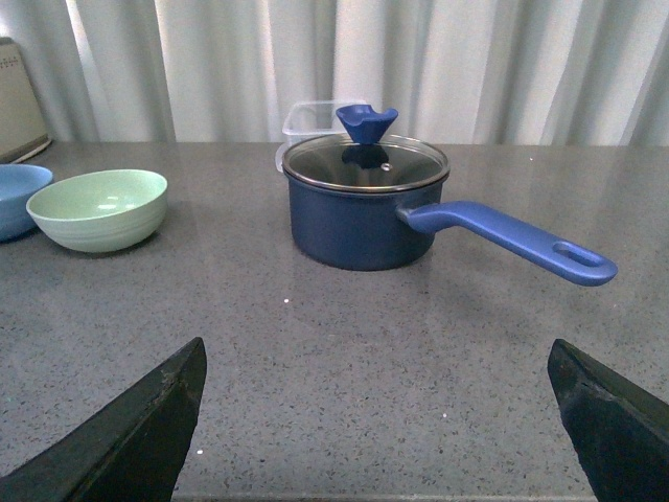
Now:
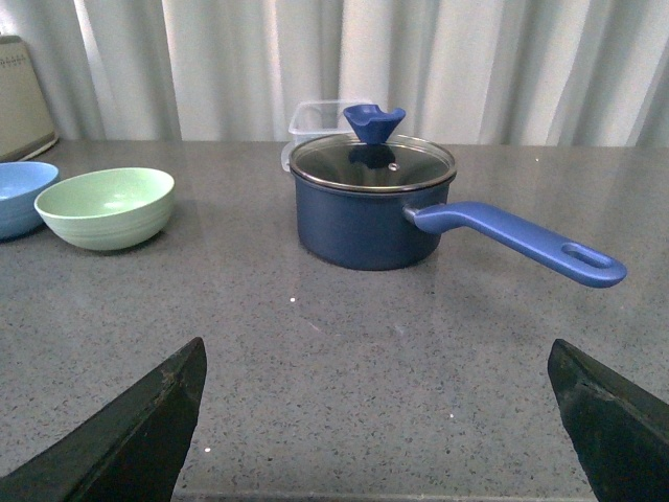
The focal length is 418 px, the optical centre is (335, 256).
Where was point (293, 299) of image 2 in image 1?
[286, 300]
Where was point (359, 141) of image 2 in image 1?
[352, 142]
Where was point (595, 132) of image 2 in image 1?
[589, 131]
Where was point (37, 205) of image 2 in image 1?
[28, 208]
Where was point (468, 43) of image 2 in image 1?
[462, 43]
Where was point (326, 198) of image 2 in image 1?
[320, 198]
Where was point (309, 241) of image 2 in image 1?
[303, 241]
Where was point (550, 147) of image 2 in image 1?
[544, 147]
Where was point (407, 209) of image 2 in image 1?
[400, 209]
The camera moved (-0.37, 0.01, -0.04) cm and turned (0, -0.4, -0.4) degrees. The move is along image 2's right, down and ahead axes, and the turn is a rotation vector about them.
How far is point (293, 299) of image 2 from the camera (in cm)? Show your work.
Match in image 1: (286, 300)
Lens distortion: small
Without the rotation = (286, 300) rotated by (0, 0.4, 0.4) degrees = (289, 300)
Parallax in x = 289 - 293 = -4 px, too small to triangulate
Depth by eye ≈ 37.5 cm
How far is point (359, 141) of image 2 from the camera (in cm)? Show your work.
Match in image 1: (352, 142)
Lens distortion: small
Without the rotation = (352, 142) rotated by (0, 0.4, 0.4) degrees = (356, 142)
Parallax in x = 356 - 359 = -3 px, too small to triangulate
Depth by eye ≈ 45.4 cm
